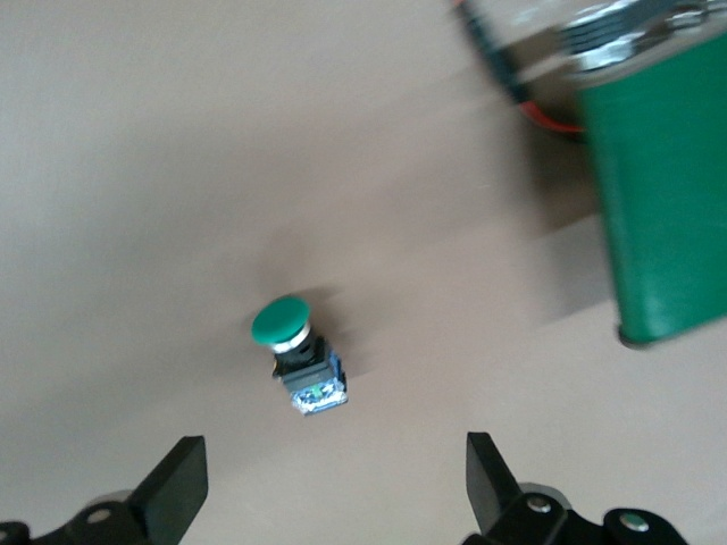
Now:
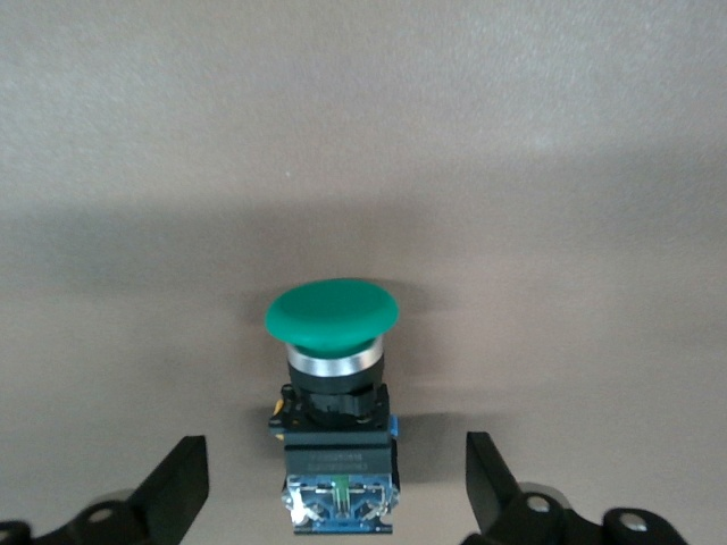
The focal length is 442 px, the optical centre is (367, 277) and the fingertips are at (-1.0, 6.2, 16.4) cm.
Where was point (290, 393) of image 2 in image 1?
[277, 361]
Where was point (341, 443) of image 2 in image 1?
[306, 373]
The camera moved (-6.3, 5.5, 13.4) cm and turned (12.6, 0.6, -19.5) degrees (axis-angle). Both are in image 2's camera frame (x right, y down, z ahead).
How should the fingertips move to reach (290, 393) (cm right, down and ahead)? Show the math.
In image 1: (277, 361)
Lens distortion: small
With the camera's turn undone = (277, 361) rotated by (-12.6, -0.6, 19.5) degrees = (225, 427)
Disparity in x = 225 − 290 = -65 px
Pixels from centre = 225 − 367 = -142 px
Depth = (focal length × move right − pixels from centre × move ahead) ÷ disparity = (442 × (-6.3) − (-142) × 13.4) ÷ (-65) = (-2784.6 − (-1902.8)) ÷ (-65) = -881.8 ÷ (-65) = 13.6 cm
Right of the camera = (x − centre x) × depth ÷ focal length = (290 − 367) × 13.6 ÷ 442 = -2.4 cm
Down from the camera = (y − centre y) × depth ÷ focal length = (393 − 277) × 13.6 ÷ 442 = 3.6 cm
Offset = (right, down, depth) − fingertips = (-2.4, 3.6, 13.6) − (-1.0, 6.2, 16.4) = (-1.4, -2.6, -2.8) cm
Between the fingers? no
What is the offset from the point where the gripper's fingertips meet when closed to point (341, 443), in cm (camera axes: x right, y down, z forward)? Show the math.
In image 1: (306, 373)
Lens distortion: small
With the camera's turn undone = (306, 373) rotated by (-12.6, -0.6, 19.5) degrees = (249, 450)
Disparity in x = 249 − 341 = -92 px
Pixels from centre = 249 − 367 = -118 px
Depth = (focal length × move right − pixels from centre × move ahead) ÷ disparity = (442 × (-6.3) − (-118) × 13.4) ÷ (-92) = (-2784.6 − (-1581.2)) ÷ (-92) = -1203.4 ÷ (-92) = 13.1 cm
Right of the camera = (x − centre x) × depth ÷ focal length = (341 − 367) × 13.1 ÷ 442 = -0.8 cm
Down from the camera = (y − centre y) × depth ÷ focal length = (443 − 277) × 13.1 ÷ 442 = 4.9 cm
Offset = (right, down, depth) − fingertips = (-0.8, 4.9, 13.1) − (-1.0, 6.2, 16.4) = (0.2, -1.3, -3.3) cm
Between the fingers? maybe
